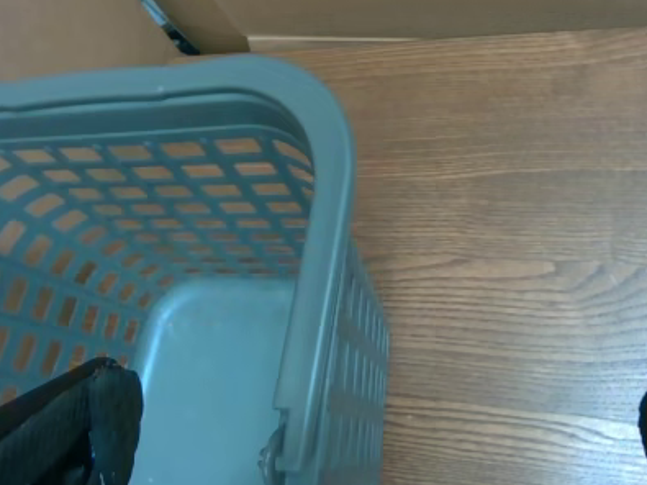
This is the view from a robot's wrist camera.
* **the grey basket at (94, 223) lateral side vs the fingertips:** left
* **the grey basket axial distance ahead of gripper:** 28 cm
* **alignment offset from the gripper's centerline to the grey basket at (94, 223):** left: 22 cm; down: 12 cm
